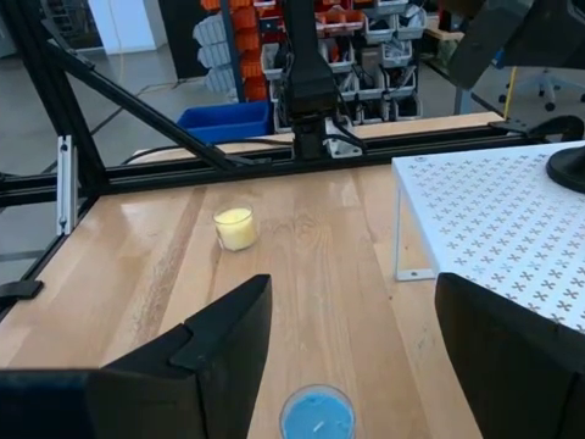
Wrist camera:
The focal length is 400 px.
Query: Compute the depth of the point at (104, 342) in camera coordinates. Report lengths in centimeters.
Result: Roughly 40.2 cm
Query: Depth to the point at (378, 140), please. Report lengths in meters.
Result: Roughly 0.689 m
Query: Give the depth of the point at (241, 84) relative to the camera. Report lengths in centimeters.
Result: Roughly 284.1 cm
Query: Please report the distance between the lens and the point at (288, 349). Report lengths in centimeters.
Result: Roughly 36.3 cm
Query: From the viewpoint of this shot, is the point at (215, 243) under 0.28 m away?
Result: Nope
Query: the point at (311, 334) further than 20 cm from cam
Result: Yep
